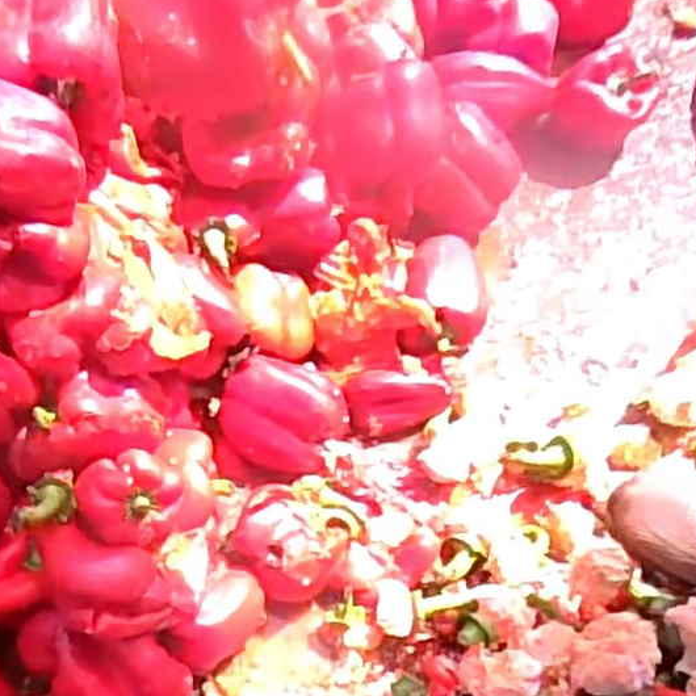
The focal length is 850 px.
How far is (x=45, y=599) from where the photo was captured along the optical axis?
531 mm

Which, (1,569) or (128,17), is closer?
(1,569)

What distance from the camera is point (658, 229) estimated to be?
887mm

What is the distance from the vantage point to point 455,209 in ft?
2.58

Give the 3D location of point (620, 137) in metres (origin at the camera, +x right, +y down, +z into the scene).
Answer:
(0.240, -0.179, 0.890)

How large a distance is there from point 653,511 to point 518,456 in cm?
10.0

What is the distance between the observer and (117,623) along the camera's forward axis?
0.49 meters

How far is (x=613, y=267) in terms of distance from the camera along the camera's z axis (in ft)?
2.76

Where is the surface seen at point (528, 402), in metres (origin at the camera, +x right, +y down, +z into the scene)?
(0.143, 0.051, 0.732)

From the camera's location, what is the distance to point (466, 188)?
30.80 inches

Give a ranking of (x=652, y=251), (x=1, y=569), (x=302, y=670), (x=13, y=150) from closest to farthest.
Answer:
(x=13, y=150) < (x=1, y=569) < (x=302, y=670) < (x=652, y=251)

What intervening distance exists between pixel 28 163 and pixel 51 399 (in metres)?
0.16

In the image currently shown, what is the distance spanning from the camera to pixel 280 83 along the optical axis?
627 mm

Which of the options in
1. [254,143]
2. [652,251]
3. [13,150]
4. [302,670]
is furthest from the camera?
[652,251]

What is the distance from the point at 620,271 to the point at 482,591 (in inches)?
14.21

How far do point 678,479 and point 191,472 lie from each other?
1.153 feet

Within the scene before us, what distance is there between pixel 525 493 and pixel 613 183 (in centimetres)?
36.3

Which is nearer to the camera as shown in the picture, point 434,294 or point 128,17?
point 128,17

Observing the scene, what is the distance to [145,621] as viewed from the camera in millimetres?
510

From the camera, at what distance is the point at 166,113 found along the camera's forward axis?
0.65 m

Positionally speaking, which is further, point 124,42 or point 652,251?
point 652,251

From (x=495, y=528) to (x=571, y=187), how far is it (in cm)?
37.7

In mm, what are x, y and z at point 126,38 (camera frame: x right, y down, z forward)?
(-156, -205, 625)
